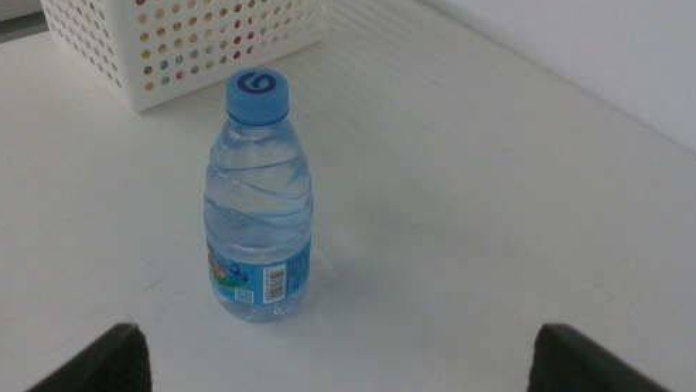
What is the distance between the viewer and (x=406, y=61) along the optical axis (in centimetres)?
68.1

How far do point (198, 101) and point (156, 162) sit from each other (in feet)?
0.310

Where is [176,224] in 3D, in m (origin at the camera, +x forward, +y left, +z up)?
(0.476, 0.130, -0.021)

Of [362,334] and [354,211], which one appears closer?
[362,334]

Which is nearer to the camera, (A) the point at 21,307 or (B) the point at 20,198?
(A) the point at 21,307

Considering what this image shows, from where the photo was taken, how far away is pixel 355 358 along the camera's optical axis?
40.5cm

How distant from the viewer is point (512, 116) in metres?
0.621

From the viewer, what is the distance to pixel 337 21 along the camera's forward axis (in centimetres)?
73.6

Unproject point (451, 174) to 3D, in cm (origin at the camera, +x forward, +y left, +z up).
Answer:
(54.9, -8.8, 1.8)

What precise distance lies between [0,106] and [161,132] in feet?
0.492

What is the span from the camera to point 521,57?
707mm

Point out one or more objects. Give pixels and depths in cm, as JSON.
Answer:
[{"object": "dustbin", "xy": [197, 12], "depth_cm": 54.0}, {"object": "bottle", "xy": [258, 203], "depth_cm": 33.1}]

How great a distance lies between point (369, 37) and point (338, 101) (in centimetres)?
13.3

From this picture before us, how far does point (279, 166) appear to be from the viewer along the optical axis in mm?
327

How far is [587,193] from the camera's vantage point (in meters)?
0.547

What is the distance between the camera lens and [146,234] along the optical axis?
465 mm

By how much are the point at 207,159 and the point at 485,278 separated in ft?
0.803

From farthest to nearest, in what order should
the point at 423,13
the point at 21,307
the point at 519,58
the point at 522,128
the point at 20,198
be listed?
the point at 423,13, the point at 519,58, the point at 522,128, the point at 20,198, the point at 21,307
